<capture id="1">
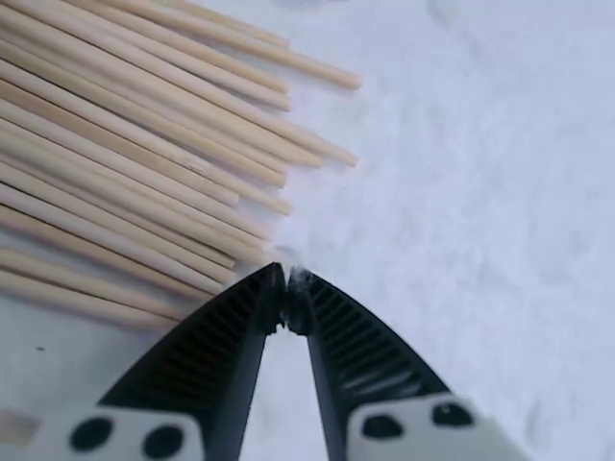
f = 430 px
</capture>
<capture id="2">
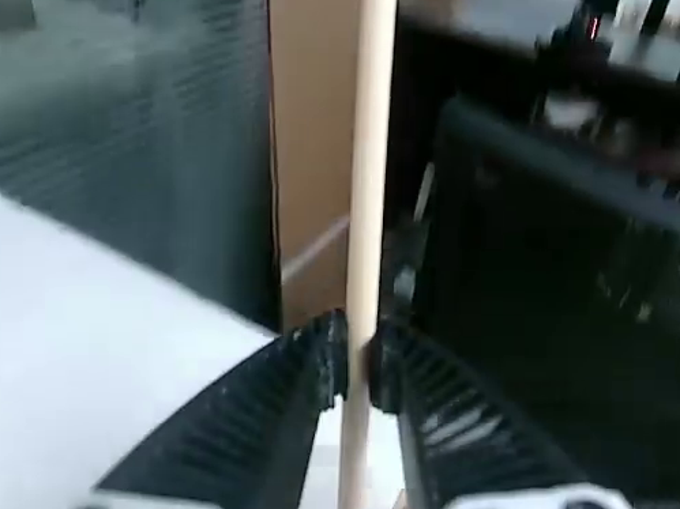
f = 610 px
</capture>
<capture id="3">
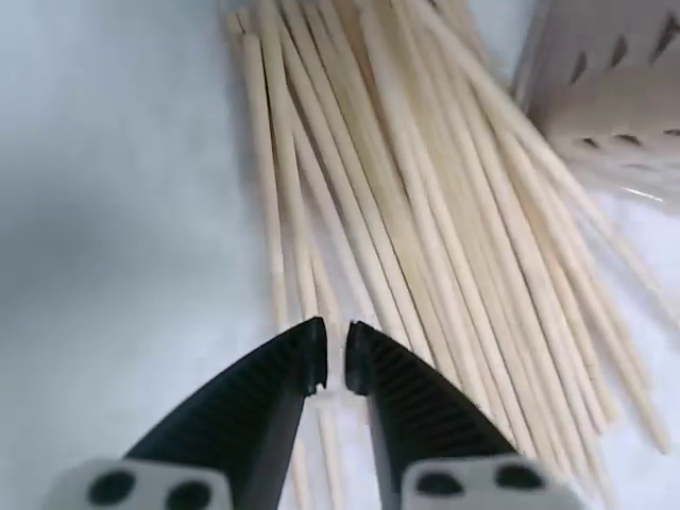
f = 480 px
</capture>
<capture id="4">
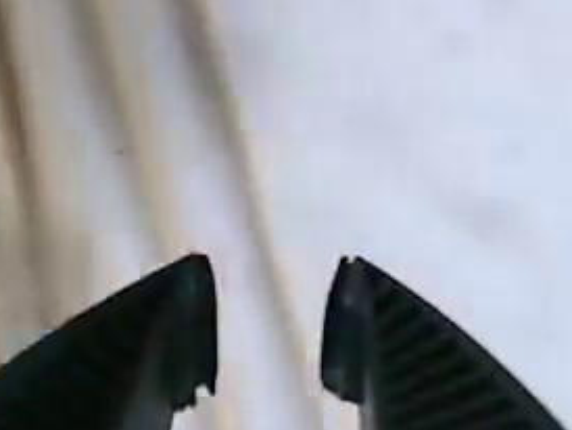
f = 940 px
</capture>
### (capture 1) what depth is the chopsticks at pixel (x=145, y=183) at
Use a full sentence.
Looking through the camera, the chopsticks at pixel (x=145, y=183) is about 153 mm away.

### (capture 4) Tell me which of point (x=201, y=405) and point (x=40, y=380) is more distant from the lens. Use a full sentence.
Out of point (x=201, y=405) and point (x=40, y=380), the one further from the camera is point (x=201, y=405).

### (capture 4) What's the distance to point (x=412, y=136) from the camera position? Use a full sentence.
Point (x=412, y=136) has a depth from the camera of 175 mm.

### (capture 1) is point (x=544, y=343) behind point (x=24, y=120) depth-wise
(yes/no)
yes

